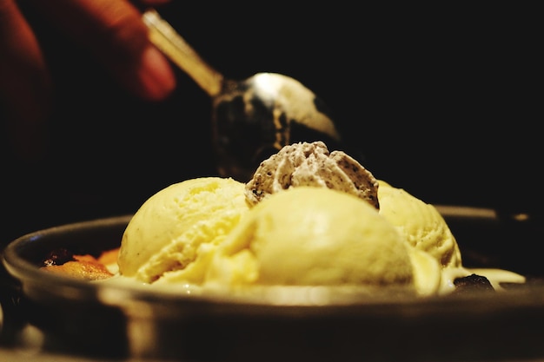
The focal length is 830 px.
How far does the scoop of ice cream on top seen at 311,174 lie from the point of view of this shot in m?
approx. 0.252 meters

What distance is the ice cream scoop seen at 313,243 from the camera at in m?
approx. 0.219 meters

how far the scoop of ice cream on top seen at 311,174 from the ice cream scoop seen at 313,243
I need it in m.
approx. 0.038 meters

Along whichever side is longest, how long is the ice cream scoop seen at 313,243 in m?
approx. 0.051 meters

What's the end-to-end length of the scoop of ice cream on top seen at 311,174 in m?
approx. 0.038 meters

